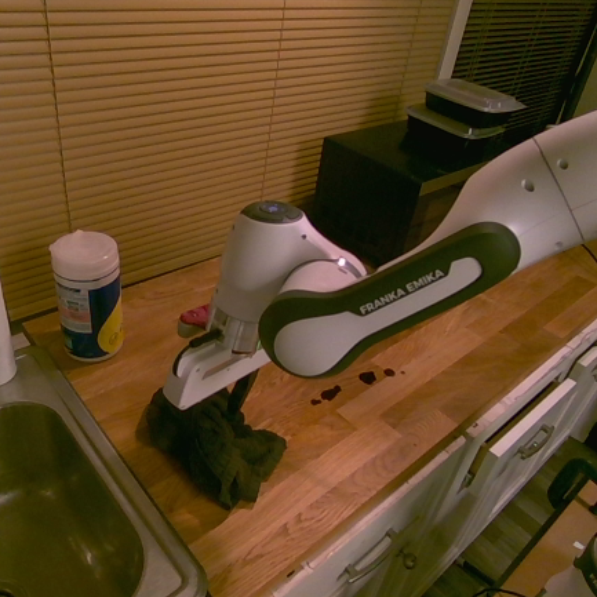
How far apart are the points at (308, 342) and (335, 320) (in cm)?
3.4
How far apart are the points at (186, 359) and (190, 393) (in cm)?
4.9
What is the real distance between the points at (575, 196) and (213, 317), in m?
0.399
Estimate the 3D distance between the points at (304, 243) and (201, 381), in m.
0.211
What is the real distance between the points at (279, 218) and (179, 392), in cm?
24.1
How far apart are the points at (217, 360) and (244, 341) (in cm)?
4.2
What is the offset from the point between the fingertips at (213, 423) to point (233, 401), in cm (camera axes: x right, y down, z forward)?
3.0, -2.8, 1.8
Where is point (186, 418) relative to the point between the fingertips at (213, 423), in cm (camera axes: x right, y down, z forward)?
-3.3, -2.2, -5.3
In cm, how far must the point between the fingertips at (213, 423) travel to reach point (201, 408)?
8.5
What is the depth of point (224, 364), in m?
0.696
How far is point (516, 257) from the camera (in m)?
0.482
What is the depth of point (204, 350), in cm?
66.3
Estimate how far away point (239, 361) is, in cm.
71.7
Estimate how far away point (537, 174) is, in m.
0.483
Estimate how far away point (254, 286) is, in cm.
62.4
